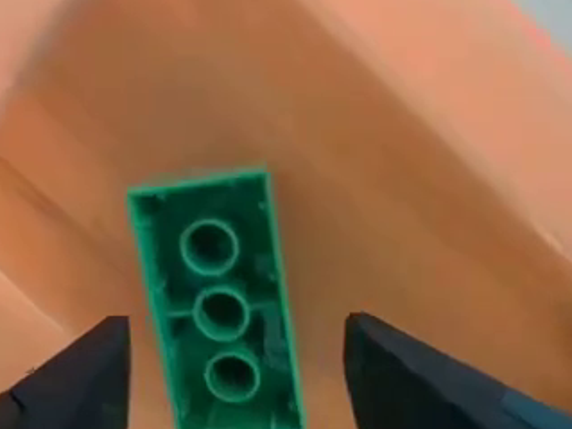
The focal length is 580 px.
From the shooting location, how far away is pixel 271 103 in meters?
0.147

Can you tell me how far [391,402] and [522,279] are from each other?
0.273 ft

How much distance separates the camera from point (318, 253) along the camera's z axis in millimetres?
156

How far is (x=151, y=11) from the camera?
5.59 inches

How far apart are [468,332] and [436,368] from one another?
0.266 ft

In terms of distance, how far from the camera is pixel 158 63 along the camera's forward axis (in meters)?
0.144

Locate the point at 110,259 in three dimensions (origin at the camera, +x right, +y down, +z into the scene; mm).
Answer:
(-48, 12, 155)

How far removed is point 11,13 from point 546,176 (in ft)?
0.454

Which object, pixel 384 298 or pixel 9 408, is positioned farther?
pixel 384 298

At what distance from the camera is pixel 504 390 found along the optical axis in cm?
7.8

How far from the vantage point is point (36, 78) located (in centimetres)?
14.4

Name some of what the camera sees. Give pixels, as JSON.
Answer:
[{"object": "green block", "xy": [216, 304]}]

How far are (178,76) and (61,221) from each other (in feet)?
0.165

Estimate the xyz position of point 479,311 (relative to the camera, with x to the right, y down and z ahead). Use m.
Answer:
(0.049, 0.025, 0.160)

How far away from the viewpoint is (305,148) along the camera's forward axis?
0.150 meters

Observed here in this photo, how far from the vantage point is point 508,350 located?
6.38 inches
